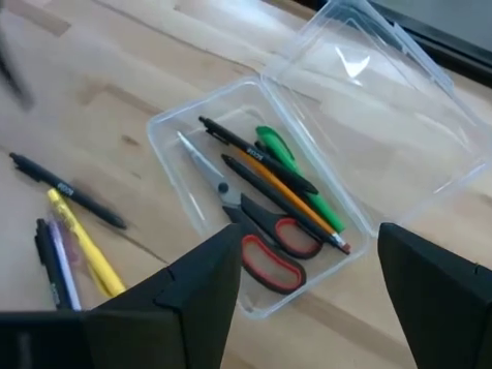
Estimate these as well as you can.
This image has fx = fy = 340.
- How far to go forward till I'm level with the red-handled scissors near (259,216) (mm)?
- Around 189 mm.
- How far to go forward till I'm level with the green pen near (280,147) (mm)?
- Around 240 mm.
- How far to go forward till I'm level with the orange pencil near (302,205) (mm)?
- Around 197 mm.
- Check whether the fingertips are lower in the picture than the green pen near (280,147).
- Yes.
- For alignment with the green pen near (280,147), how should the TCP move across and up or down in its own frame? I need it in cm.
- 1.7 cm left, 2.7 cm down.
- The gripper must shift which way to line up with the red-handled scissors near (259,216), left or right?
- Left.
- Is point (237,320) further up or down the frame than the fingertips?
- Down.
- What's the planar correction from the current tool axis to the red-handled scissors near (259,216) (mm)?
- 36 mm left, 81 mm down.
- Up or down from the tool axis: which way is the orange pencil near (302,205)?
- Down.
